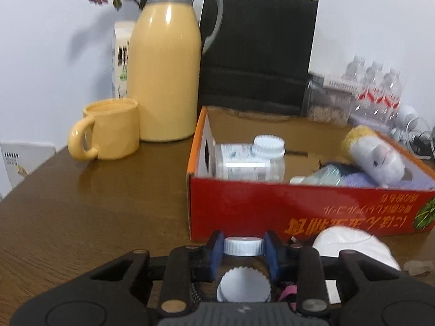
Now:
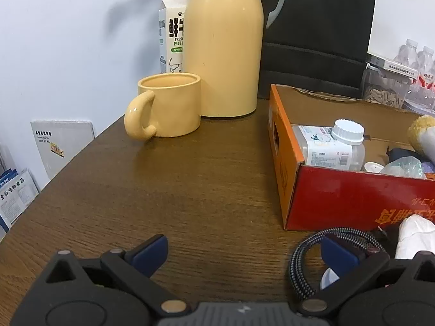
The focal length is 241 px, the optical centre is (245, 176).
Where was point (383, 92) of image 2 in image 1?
[326, 109]
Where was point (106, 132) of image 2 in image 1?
[57, 155]
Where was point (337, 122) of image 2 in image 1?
[255, 138]
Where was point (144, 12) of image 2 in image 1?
[102, 39]
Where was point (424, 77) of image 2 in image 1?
[373, 92]
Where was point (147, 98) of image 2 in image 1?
[88, 123]
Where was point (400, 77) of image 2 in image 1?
[343, 93]
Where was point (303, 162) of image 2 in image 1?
[192, 174]
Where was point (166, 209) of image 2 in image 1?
[93, 221]
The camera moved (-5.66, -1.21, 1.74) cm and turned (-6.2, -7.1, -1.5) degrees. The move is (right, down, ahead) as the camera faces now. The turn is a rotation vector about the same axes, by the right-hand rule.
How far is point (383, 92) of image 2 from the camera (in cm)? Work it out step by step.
In image 1: (326, 109)
Lens distortion: too large to triangulate
Estimated depth: about 44.3 cm
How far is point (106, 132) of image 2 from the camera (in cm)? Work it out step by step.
In image 1: (57, 155)
Lens distortion: too large to triangulate
Estimated depth: about 33.2 cm
